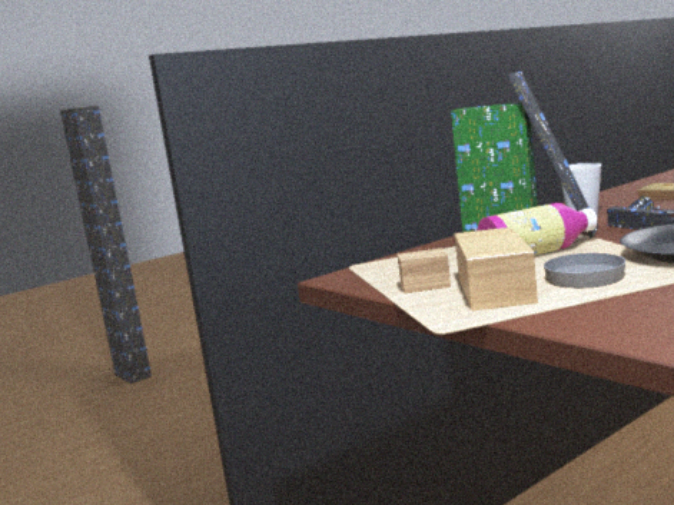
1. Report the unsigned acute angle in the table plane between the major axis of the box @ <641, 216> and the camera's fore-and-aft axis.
26 degrees
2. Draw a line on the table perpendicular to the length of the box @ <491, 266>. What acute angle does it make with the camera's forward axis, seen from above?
87 degrees
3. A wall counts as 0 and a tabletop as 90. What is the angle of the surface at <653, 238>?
66 degrees
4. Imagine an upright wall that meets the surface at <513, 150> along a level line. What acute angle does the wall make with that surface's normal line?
90 degrees
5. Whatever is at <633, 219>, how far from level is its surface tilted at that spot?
89 degrees
